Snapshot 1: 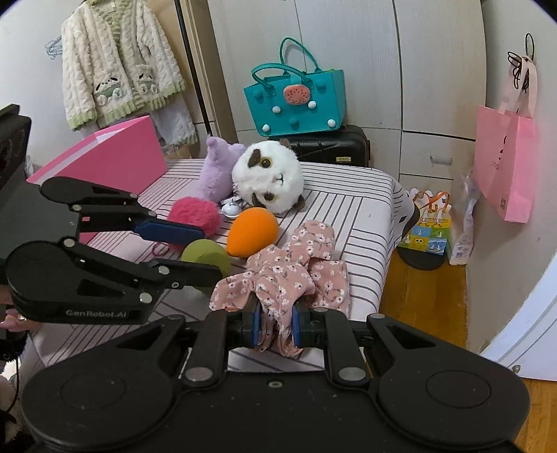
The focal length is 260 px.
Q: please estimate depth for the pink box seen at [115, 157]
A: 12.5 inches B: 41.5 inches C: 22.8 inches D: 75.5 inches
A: A
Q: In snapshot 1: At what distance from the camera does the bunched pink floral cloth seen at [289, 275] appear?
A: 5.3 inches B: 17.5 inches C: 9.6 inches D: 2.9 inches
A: A
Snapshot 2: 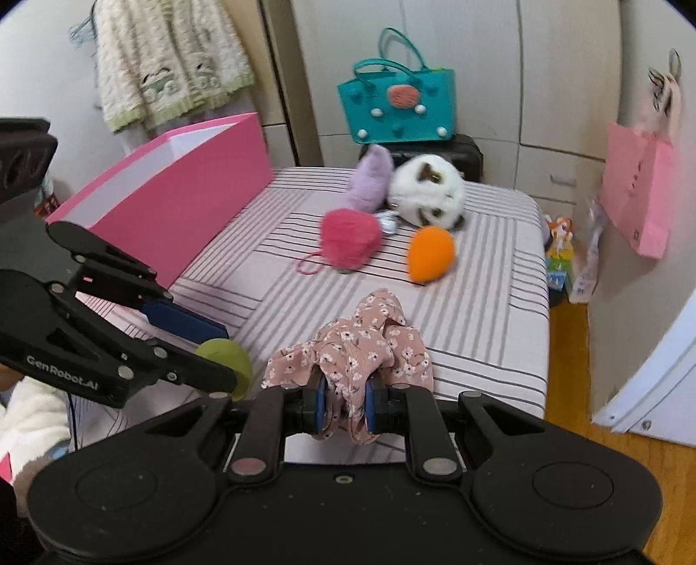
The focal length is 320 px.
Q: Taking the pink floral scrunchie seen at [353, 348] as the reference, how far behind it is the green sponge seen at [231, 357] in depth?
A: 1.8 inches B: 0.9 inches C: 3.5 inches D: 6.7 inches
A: A
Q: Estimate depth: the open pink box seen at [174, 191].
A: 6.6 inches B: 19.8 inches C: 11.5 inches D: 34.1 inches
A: C
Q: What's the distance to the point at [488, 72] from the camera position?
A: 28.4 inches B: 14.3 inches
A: A
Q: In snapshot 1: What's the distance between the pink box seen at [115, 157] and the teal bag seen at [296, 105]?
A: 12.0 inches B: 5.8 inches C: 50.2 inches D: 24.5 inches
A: D
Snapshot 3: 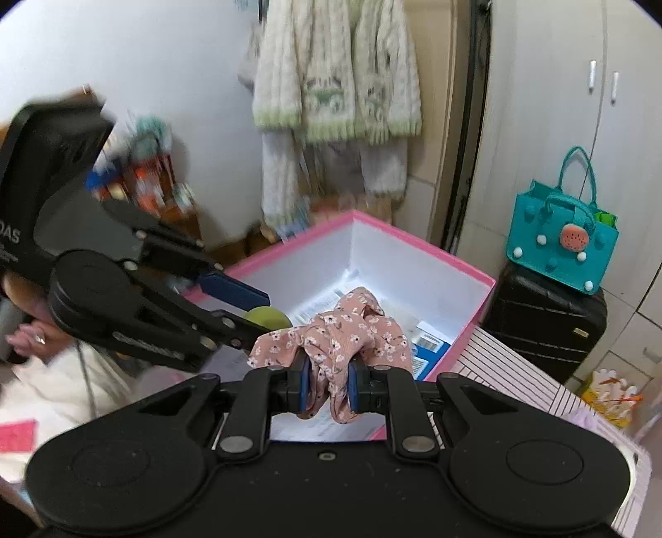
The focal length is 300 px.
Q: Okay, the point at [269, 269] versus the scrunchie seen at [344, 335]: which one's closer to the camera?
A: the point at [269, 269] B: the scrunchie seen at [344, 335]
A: B
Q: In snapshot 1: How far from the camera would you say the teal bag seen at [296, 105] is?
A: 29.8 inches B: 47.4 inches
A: A
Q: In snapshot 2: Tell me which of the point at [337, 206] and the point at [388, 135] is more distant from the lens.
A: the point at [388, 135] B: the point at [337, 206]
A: A
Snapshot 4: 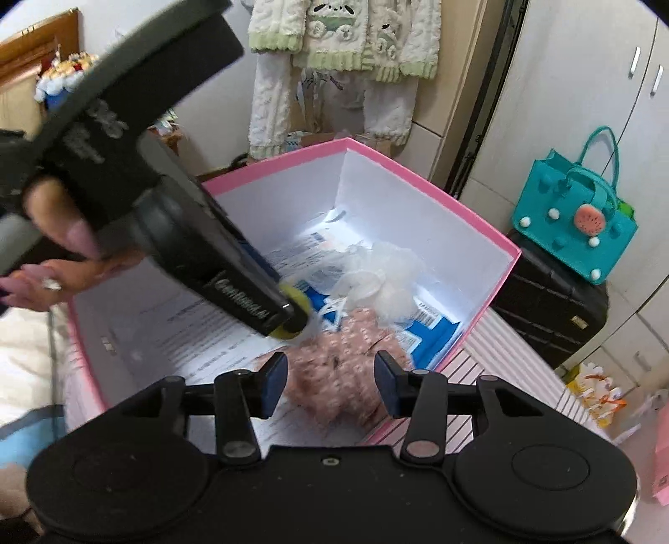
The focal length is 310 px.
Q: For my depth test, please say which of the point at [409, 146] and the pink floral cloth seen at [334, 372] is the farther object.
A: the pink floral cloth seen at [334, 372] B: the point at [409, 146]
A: B
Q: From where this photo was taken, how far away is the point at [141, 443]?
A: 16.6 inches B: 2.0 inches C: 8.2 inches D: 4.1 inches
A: B
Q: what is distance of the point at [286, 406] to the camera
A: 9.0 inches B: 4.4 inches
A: A
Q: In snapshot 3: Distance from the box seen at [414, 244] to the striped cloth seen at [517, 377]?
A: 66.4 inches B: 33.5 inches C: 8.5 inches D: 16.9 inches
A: C
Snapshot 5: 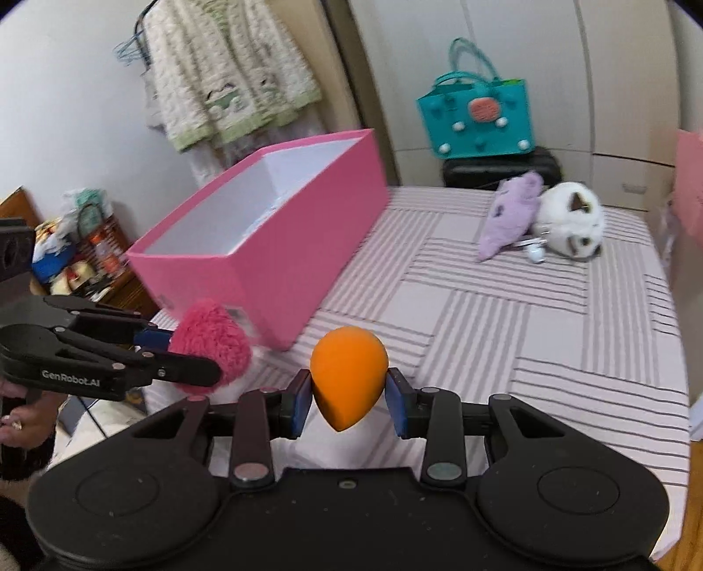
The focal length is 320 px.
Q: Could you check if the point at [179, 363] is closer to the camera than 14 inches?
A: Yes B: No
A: A
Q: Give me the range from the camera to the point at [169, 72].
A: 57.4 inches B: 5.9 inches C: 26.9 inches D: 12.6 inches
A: C
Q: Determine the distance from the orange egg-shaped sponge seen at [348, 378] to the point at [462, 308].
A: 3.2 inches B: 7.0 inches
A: B
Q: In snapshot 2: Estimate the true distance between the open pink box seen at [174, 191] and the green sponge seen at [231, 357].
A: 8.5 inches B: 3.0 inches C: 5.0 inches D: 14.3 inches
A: A
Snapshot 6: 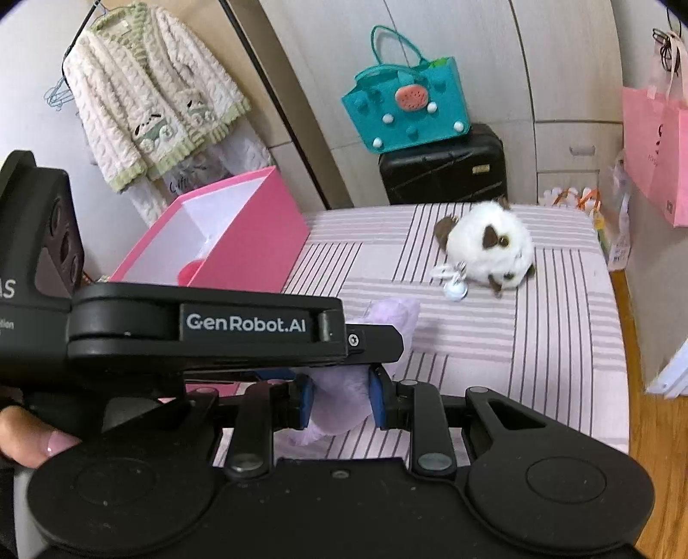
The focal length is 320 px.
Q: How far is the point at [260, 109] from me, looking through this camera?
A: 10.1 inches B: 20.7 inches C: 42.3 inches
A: C
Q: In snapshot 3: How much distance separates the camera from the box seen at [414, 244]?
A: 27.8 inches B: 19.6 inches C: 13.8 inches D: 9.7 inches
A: C
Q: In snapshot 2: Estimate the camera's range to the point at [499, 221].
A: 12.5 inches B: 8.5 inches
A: A
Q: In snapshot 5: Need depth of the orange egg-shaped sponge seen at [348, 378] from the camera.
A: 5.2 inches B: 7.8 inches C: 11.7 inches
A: A
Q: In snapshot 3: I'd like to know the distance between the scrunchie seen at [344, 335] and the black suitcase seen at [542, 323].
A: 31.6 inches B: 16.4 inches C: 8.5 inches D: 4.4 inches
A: A
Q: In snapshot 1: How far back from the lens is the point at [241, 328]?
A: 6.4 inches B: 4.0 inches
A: B
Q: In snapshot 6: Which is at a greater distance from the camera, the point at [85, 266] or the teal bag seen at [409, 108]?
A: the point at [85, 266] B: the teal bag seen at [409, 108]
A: A
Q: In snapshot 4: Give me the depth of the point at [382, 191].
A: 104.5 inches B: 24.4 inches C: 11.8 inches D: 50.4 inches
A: C
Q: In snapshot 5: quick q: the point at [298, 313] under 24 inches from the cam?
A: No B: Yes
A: B
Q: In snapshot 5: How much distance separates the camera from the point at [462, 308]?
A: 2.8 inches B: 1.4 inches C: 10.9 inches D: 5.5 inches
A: C
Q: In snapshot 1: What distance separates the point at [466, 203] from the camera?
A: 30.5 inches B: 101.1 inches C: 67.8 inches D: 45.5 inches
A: A
